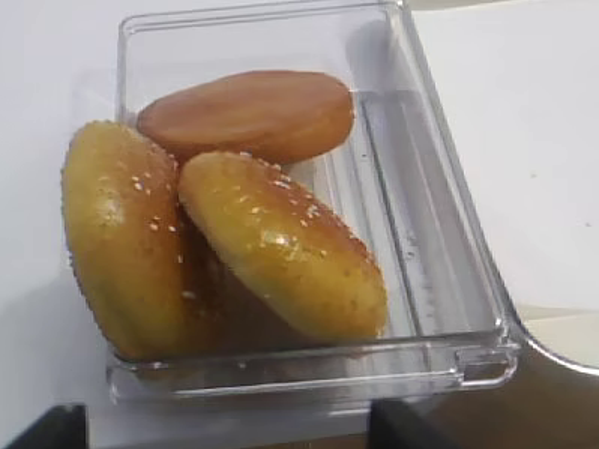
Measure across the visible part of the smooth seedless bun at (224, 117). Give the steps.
True span ≈ 9.6 cm
Endpoints: (138, 117), (353, 117)
Span in the image = 353 - 138 = 215 px
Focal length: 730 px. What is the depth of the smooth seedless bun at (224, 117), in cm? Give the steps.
Distance = focal length * true span / span in the image = 730 * 9.6 / 215 = 32.6 cm
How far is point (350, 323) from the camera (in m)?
0.235
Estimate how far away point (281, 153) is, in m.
0.294
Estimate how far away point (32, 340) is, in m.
0.310
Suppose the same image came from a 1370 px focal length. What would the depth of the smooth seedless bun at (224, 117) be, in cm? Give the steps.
Distance = focal length * true span / span in the image = 1370 * 9.6 / 215 = 61.2 cm
